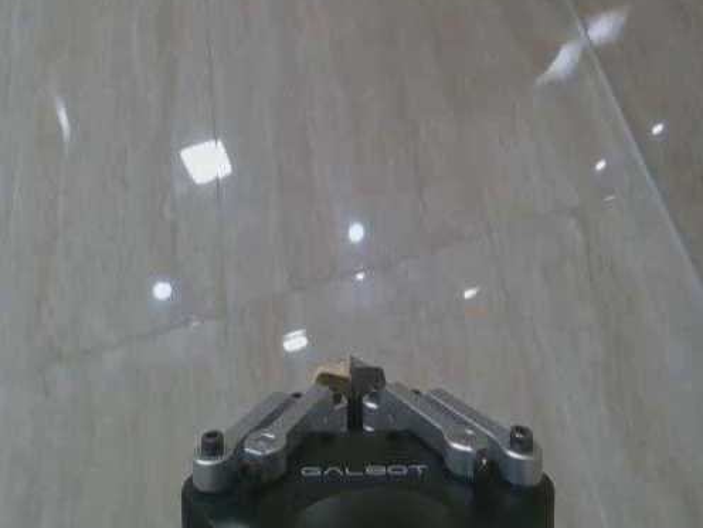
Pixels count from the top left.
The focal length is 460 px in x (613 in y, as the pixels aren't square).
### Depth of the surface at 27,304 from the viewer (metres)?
0.516 metres.

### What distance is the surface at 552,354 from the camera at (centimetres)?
44.7 centimetres.

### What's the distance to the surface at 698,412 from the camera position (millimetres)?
424 millimetres.

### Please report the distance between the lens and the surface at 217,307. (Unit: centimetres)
49.1 centimetres.

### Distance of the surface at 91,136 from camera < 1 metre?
Yes.

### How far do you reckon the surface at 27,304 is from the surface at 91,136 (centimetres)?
17.9 centimetres.

